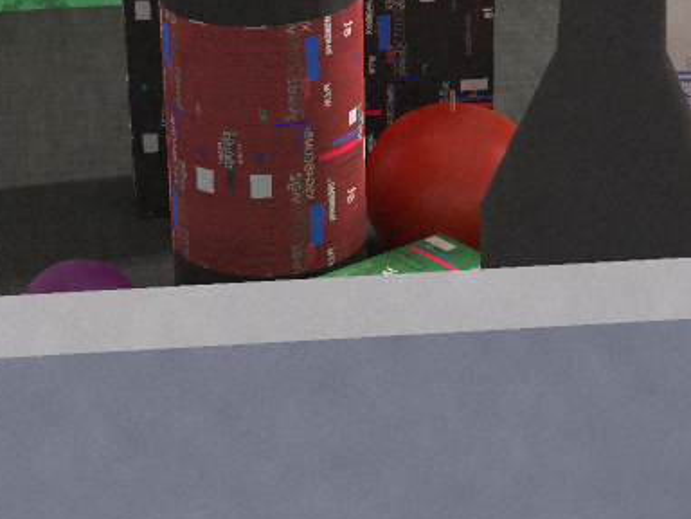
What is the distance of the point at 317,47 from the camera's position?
3.144 ft

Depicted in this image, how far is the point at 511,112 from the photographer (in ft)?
4.161

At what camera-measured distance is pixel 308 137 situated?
3.191ft

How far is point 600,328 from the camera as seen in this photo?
1.083ft

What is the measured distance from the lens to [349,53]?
3.199 feet

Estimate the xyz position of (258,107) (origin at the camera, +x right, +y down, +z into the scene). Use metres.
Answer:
(-0.037, -0.064, 0.962)

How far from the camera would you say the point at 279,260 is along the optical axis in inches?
39.09

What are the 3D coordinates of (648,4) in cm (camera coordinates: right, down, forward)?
(8.7, -7.3, 66.0)

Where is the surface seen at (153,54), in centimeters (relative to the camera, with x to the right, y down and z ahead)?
(-9.4, -10.0, 111.2)

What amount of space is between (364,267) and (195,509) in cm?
66.6

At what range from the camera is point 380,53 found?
1.126m

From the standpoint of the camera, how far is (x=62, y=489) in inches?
13.13

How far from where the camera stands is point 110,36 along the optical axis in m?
1.394
